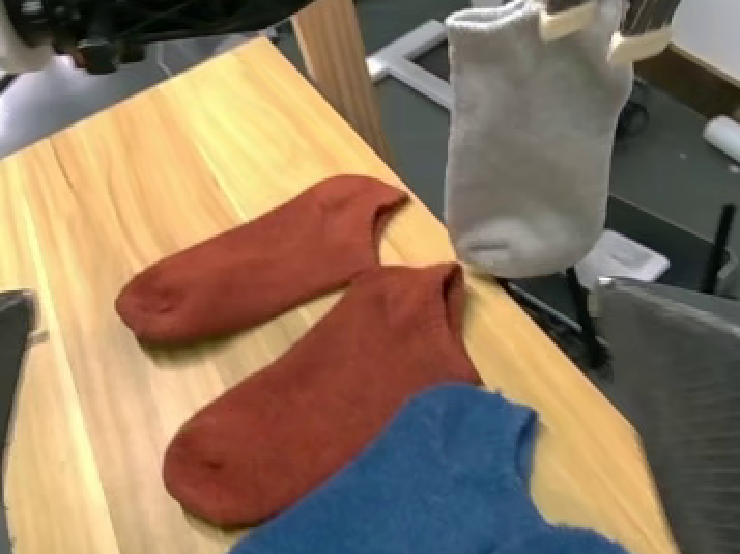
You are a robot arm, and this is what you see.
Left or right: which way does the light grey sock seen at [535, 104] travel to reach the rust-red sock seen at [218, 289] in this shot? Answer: Left
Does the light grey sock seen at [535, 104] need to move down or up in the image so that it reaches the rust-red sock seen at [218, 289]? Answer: Down
